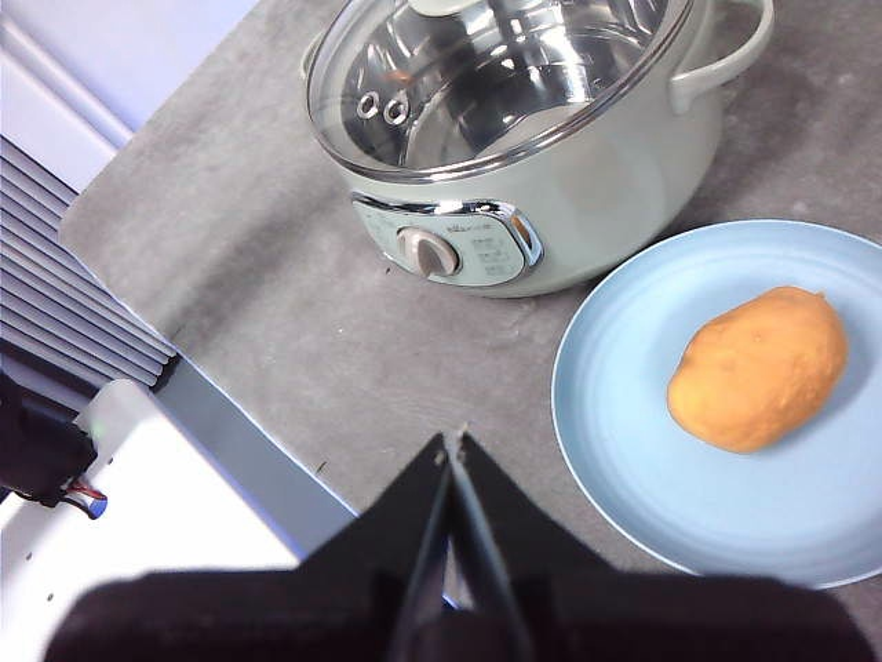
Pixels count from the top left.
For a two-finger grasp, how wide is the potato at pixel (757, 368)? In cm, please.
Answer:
roughly 6.2 centimetres
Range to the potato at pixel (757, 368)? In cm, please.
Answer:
roughly 28.6 centimetres
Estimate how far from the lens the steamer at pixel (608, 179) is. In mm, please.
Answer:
roughly 328 millimetres
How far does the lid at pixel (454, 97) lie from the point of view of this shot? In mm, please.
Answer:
roughly 474 millimetres
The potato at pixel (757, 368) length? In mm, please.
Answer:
roughly 89 millimetres
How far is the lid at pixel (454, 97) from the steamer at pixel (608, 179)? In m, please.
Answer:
roughly 0.194 metres
